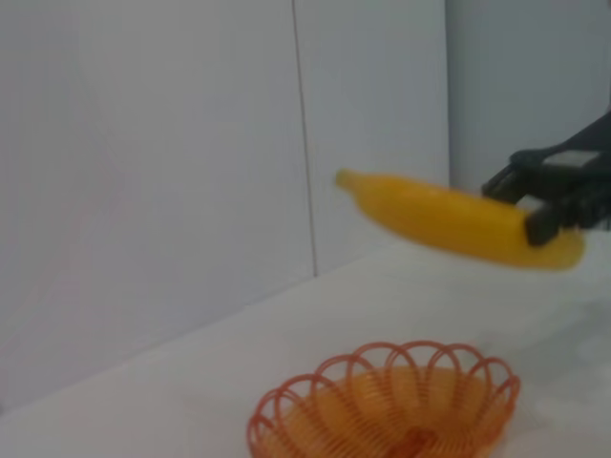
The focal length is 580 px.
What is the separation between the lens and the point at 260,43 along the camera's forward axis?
64.0cm

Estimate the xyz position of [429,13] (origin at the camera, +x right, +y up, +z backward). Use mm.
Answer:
(204, 343, -921)

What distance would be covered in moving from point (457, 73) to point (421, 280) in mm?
443

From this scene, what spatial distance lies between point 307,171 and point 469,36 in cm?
43.6

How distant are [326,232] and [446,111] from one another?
0.377m

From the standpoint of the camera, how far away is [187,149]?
0.576 m

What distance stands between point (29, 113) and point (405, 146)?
0.581 meters

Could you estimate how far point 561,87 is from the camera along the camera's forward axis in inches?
35.18

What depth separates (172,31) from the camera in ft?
1.806

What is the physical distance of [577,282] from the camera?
660 mm

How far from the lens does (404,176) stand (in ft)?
2.972

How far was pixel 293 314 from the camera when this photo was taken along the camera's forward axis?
0.630m

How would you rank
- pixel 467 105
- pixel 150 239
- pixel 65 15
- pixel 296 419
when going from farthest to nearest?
pixel 467 105 → pixel 150 239 → pixel 65 15 → pixel 296 419

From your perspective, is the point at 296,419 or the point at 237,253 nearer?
the point at 296,419

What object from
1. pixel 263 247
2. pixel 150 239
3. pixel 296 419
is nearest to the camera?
pixel 296 419

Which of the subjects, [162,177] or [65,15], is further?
[162,177]

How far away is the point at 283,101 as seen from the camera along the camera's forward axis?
0.677 meters

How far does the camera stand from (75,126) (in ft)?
1.596

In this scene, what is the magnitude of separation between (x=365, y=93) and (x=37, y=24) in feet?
1.496

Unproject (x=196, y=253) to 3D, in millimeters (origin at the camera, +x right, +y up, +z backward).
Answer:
(-106, -22, -597)

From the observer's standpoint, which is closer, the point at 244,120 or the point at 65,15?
the point at 65,15

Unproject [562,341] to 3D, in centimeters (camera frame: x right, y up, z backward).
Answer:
(23.2, -9.6, -51.6)

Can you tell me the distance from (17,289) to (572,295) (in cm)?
53.7
